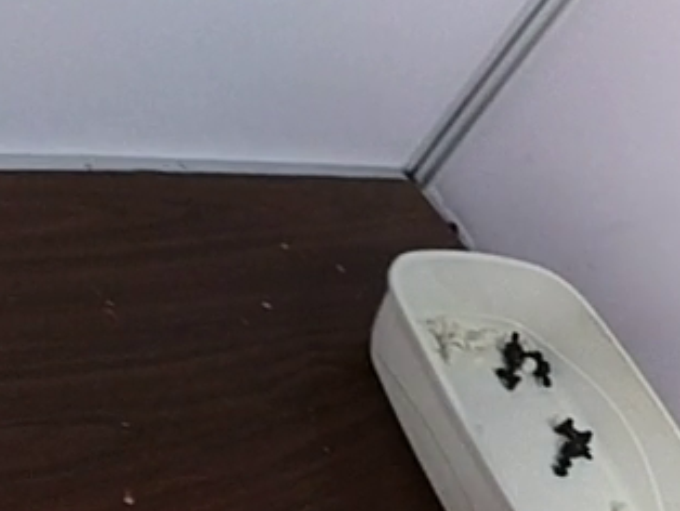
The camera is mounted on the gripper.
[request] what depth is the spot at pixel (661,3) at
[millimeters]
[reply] around 720 mm
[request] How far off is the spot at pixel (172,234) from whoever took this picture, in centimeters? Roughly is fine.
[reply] around 59 cm
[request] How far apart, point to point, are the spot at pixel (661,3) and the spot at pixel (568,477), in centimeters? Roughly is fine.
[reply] around 52 cm
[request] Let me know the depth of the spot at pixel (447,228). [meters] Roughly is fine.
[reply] around 0.86 m
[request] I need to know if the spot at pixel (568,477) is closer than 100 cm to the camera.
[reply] yes
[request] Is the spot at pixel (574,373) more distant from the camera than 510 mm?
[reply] yes
